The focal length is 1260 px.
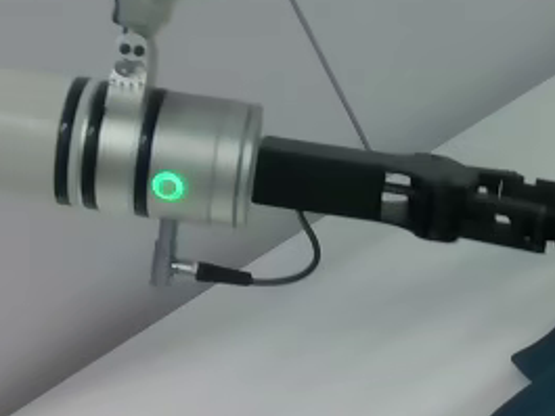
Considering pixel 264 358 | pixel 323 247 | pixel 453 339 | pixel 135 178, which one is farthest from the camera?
pixel 323 247

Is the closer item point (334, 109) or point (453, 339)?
point (453, 339)

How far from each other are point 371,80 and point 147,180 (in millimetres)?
415

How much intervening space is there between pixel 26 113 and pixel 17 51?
0.32 meters

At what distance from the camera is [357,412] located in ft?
2.08

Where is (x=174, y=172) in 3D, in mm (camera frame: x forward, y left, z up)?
(542, 44, 15)

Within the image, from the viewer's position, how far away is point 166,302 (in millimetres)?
920

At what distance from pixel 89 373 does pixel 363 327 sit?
240mm

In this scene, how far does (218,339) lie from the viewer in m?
0.81

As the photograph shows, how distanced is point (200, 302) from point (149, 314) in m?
0.05

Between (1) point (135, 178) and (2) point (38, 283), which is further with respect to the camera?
(2) point (38, 283)

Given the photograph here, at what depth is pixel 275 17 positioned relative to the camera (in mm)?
894

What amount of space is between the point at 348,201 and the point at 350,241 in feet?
0.92

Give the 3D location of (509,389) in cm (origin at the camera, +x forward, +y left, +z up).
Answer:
(57.9, -10.5, -8.2)

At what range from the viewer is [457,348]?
0.64 meters

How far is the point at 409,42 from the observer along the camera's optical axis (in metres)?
0.93

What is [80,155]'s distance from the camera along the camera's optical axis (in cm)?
53.7

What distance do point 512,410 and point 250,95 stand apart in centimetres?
41.9

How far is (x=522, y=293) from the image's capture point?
0.65m

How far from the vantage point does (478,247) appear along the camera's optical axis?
734 mm

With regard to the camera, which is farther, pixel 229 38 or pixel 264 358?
pixel 229 38

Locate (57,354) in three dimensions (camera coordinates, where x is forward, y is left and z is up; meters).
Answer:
(0.905, 0.152, -0.101)

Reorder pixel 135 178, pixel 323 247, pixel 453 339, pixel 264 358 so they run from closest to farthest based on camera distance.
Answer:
pixel 135 178 < pixel 453 339 < pixel 264 358 < pixel 323 247
